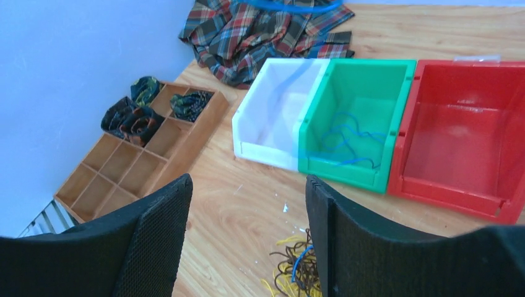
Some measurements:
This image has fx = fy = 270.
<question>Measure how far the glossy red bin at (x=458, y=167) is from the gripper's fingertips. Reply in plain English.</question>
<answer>About 0.320 m.</answer>
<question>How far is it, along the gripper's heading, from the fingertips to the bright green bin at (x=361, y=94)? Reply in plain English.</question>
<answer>0.270 m or so.</answer>
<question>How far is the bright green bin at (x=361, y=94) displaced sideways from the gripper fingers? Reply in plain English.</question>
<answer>0.174 m to the right.</answer>
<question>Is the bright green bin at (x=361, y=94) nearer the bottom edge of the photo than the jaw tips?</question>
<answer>No.</answer>
